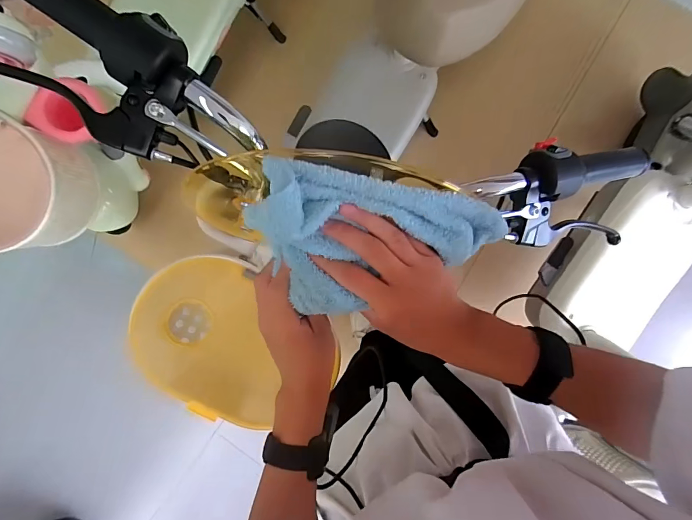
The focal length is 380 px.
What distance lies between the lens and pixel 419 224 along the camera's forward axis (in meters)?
0.29

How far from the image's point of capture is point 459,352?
0.33 metres

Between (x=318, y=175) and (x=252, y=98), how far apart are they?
1359 millimetres

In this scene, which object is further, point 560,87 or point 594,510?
point 560,87

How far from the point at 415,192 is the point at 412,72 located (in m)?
0.90

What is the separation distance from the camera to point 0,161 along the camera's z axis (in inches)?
27.72

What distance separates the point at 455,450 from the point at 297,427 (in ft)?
0.61

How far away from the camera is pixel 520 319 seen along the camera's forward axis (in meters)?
1.15

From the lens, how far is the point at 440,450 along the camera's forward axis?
42.2 centimetres

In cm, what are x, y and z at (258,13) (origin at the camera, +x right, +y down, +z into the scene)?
(-29.3, -82.9, 129.5)

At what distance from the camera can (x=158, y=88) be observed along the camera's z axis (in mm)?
313

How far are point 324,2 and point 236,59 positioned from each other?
361 mm

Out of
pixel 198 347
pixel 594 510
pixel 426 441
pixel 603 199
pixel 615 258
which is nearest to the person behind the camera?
pixel 594 510

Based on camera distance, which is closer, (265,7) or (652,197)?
(652,197)

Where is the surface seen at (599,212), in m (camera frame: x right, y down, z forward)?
(0.723, -0.136, 1.098)

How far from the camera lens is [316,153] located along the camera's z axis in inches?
13.89

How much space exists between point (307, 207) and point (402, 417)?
0.33 meters

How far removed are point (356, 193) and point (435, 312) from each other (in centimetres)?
12.7

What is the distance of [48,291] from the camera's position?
1.79 meters

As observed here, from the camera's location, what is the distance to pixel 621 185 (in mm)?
1055

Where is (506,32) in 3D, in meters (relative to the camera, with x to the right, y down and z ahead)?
(0.607, -0.858, 1.453)

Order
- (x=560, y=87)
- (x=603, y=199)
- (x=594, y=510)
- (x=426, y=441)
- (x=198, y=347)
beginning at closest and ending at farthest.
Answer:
(x=594, y=510) < (x=426, y=441) < (x=198, y=347) < (x=603, y=199) < (x=560, y=87)

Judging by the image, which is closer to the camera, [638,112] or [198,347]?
[198,347]
